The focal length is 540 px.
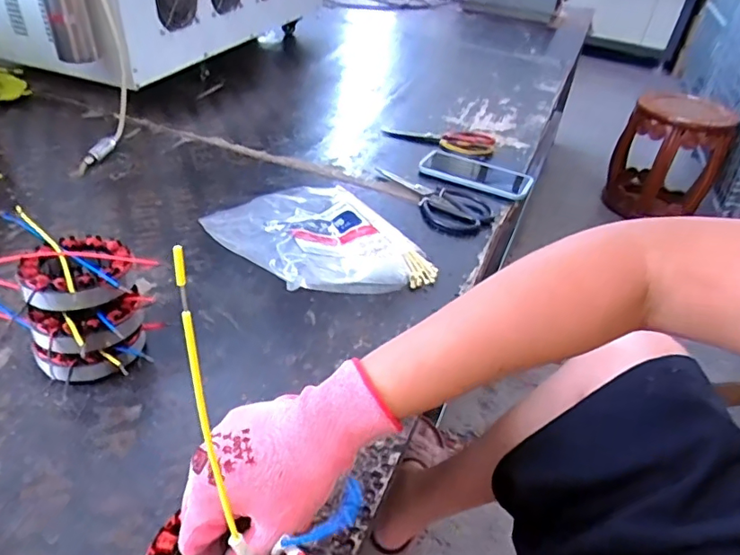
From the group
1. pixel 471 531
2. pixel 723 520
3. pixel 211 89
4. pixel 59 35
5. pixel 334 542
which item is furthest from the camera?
pixel 211 89

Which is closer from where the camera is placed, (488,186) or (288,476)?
(288,476)

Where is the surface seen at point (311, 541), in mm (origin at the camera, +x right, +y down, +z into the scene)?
(-41, 182, 372)

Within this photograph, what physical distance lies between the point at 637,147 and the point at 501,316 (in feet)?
5.686

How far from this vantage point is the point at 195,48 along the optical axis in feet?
3.302

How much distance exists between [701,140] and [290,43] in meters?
1.258

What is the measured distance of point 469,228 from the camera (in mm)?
709

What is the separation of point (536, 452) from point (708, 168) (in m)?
1.595

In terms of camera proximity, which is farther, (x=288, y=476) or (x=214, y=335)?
(x=214, y=335)

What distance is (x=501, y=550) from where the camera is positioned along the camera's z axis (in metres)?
0.940

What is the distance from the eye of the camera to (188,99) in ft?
3.363

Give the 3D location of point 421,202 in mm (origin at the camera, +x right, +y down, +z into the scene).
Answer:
(72, -105, 756)

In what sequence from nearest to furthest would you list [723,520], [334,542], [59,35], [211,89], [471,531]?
[334,542] → [723,520] → [59,35] → [471,531] → [211,89]

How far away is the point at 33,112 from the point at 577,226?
159.4 centimetres

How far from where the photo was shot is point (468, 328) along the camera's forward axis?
31.1cm

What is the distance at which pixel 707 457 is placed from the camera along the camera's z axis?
48.2 centimetres

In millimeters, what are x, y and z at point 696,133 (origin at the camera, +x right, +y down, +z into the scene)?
(989, -437, 1637)

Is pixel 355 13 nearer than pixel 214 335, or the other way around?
pixel 214 335

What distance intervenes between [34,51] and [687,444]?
110.8 centimetres

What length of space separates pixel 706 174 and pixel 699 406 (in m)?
1.601

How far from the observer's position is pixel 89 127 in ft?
2.857

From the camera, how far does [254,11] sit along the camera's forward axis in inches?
45.82

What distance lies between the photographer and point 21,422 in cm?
43.0
